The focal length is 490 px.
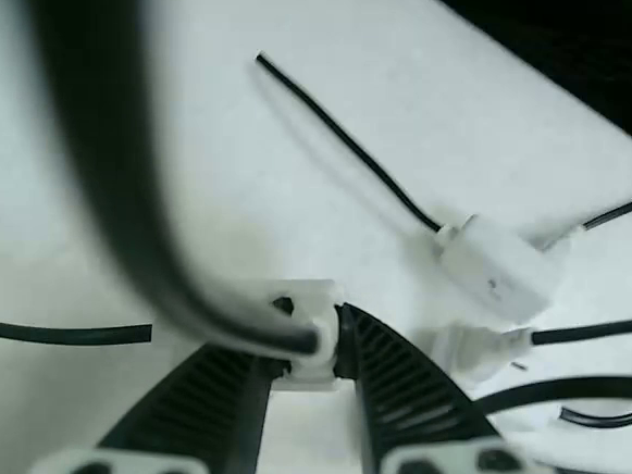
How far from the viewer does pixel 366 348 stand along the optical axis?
0.362 feet

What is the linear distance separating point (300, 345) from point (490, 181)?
185 millimetres

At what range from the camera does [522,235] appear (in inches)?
9.91

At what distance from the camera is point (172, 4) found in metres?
0.273

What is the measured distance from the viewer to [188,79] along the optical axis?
25.5cm

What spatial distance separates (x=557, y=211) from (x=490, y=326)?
0.079 m

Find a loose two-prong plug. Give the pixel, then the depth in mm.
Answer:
(473, 350), 183 mm

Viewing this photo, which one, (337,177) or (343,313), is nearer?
(343,313)

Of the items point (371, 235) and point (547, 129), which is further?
point (547, 129)

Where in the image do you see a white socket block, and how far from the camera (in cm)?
[490, 266], 21.3 cm

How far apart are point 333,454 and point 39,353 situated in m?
0.122

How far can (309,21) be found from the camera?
28.5 centimetres

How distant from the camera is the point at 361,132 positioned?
260mm

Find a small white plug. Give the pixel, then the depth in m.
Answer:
(306, 327), 0.115 m

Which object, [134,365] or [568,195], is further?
[568,195]

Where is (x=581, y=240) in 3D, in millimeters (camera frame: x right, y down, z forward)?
(139, 2, 258)

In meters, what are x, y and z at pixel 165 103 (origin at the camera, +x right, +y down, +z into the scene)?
(-0.075, -0.067, 0.248)

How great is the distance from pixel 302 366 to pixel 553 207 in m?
0.199

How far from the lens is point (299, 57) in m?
0.273

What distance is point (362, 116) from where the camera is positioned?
0.264 meters
